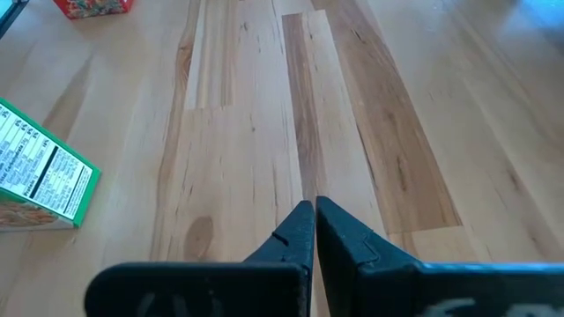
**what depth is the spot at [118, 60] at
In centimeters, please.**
The camera is 27.5 centimeters from the spot at [118, 60].

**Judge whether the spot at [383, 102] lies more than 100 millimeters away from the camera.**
yes

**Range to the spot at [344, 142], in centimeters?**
It's about 19.7 centimeters away.

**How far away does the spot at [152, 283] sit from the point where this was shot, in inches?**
Approximately 1.4 inches.

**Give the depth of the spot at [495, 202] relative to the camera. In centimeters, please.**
The spot at [495, 202] sits about 16.4 centimeters away.

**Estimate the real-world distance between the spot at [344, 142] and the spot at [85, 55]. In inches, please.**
About 10.8 inches apart.

